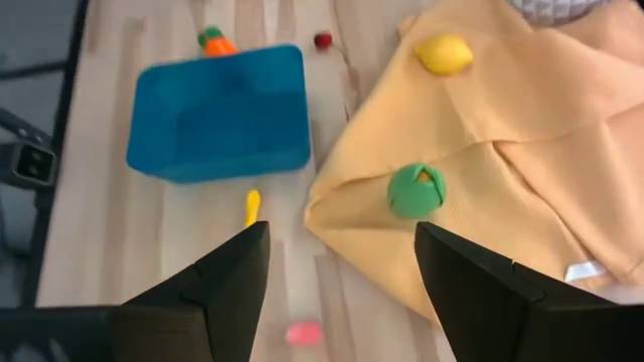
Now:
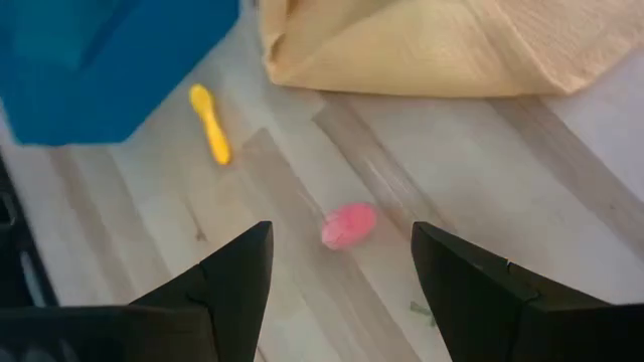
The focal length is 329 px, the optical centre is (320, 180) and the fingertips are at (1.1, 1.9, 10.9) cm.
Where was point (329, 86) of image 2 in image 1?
[334, 247]
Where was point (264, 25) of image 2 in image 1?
[316, 187]
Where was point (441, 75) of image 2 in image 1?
[392, 284]
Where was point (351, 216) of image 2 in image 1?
[307, 330]
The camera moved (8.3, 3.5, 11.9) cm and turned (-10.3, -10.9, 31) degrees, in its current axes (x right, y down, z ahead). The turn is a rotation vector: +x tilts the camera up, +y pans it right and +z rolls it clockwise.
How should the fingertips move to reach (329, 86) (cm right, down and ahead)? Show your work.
Match in image 1: (334, 247)
Lens distortion: small
With the camera's turn undone = (334, 247) rotated by (10.3, 10.9, -31) degrees = (412, 157)
Parallax in x = 412 - 329 = 83 px
Pixels from centre = 412 - 320 = 92 px
Depth = (focal length * move right - pixels from centre * move ahead) / parallax = (329 * 8.3 - 92 * 11.9) / 83 = (2730.7 - 1094.8) / 83 = 1635.9 / 83 = 19.7 cm
Right of the camera = (x - centre x) * depth / focal length = (329 - 320) * 19.7 / 329 = 0.5 cm
Down from the camera = (y - centre y) * depth / focal length = (86 - 180) * 19.7 / 329 = -5.6 cm
From the fingertips = (right, down, depth) - fingertips = (0.5, -5.6, 19.7) - (1.1, 1.9, 10.9) = (-0.6, -7.5, 8.8) cm
Between the fingers? no
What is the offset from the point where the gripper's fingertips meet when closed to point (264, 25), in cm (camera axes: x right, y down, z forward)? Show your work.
Match in image 1: (316, 187)
Lens distortion: small
With the camera's turn undone = (316, 187) rotated by (10.3, 10.9, -31) degrees = (365, 114)
Parallax in x = 365 - 264 = 101 px
Pixels from centre = 365 - 320 = 45 px
Depth = (focal length * move right - pixels from centre * move ahead) / parallax = (329 * 8.3 - 45 * 11.9) / 101 = (2730.7 - 535.5) / 101 = 2195.2 / 101 = 21.7 cm
Right of the camera = (x - centre x) * depth / focal length = (264 - 320) * 21.7 / 329 = -3.7 cm
Down from the camera = (y - centre y) * depth / focal length = (25 - 180) * 21.7 / 329 = -10.2 cm
From the fingertips = (right, down, depth) - fingertips = (-3.7, -10.2, 21.7) - (1.1, 1.9, 10.9) = (-4.8, -12.1, 10.8) cm
Between the fingers? no
